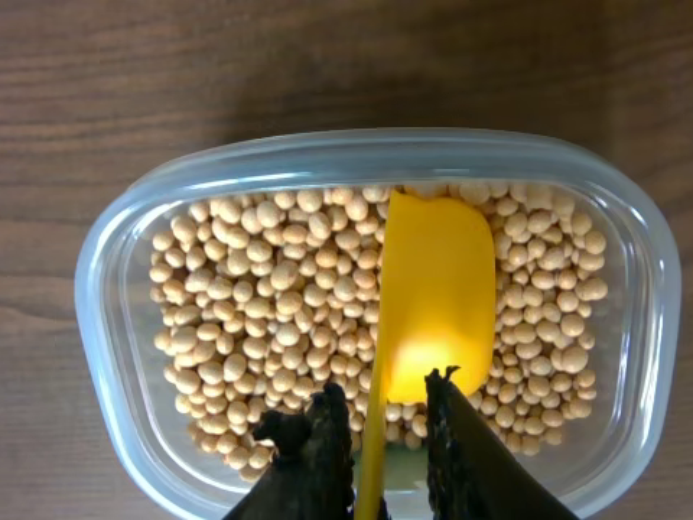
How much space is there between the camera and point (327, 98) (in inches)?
7.11

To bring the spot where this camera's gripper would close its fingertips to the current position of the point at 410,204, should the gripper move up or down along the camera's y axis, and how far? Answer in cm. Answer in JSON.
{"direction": "up", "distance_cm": 5.0}

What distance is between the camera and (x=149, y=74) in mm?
184

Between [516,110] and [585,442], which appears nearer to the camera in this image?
[585,442]

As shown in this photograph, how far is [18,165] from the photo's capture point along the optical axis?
0.654 feet

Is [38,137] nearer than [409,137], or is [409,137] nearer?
[409,137]

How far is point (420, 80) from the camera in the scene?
0.17 metres

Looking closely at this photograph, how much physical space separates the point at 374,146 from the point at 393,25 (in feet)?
0.26

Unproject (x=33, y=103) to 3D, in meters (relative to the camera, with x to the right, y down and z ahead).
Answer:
(-0.123, -0.062, 0.191)

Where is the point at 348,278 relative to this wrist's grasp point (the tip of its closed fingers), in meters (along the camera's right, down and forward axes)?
(-0.004, -0.029, 0.045)

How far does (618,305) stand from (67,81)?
0.694ft

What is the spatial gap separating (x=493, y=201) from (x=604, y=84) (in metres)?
0.08

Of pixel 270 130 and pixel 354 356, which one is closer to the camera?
pixel 354 356

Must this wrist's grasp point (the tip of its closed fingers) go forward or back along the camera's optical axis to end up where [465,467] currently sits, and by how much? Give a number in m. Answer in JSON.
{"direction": "back", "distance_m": 0.032}

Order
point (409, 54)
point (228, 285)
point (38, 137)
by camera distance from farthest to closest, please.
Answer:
point (38, 137) → point (409, 54) → point (228, 285)

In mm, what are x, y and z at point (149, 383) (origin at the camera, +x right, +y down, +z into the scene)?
(-60, 38, 147)

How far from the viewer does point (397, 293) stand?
0.12 meters

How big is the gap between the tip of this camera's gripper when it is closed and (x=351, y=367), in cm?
5.4

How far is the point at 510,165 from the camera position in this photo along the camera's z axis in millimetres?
114

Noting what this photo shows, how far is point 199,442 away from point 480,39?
171 millimetres

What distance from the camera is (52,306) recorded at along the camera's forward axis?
0.22m

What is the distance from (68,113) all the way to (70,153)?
1.6 centimetres

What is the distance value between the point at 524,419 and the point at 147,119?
0.589ft

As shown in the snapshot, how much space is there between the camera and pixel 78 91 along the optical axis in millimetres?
188

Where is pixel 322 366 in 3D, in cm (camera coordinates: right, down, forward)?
(-0.7, 3.3, 14.8)

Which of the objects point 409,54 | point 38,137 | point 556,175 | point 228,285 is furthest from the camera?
point 38,137

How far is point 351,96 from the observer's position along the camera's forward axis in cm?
17.9
